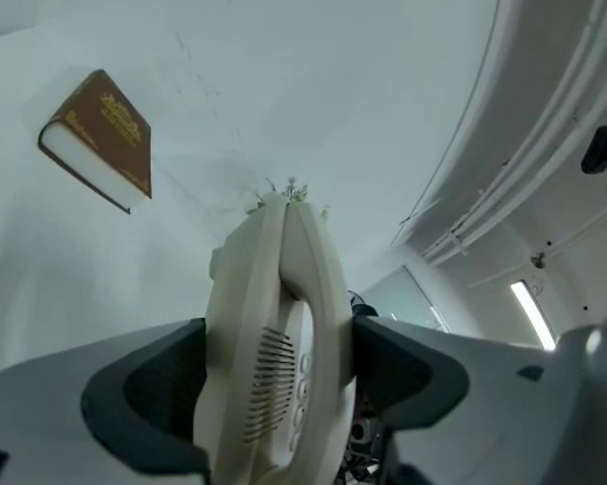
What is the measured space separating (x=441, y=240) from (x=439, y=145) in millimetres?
1857

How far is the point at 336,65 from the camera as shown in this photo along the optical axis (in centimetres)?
40.5

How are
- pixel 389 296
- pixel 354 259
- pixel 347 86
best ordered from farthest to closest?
pixel 389 296 > pixel 354 259 > pixel 347 86

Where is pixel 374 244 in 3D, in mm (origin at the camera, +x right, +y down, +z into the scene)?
(786, 32, 2264)

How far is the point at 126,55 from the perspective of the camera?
0.188m

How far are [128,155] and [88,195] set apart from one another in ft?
0.268

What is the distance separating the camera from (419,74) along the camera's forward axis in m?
0.540

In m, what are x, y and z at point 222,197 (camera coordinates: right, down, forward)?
(-0.252, -0.137, 0.604)

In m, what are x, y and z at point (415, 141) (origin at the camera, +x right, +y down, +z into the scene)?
(0.569, -0.481, 0.901)

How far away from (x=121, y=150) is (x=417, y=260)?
11.860 feet

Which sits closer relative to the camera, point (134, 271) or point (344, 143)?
point (134, 271)

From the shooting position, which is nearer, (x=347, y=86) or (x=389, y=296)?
(x=347, y=86)

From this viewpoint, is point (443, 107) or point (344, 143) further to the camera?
point (443, 107)

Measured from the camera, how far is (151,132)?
33.0 centimetres

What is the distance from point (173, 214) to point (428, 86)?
959 mm

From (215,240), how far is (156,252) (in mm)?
307

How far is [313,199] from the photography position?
0.876m

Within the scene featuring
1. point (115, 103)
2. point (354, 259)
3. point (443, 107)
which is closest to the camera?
point (115, 103)

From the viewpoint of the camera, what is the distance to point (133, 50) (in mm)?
188

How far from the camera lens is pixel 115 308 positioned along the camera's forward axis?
16.4 centimetres

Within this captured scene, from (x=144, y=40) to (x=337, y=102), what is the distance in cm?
48.8

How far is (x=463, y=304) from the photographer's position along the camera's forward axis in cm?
276.1

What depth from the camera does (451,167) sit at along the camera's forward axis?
1520 mm
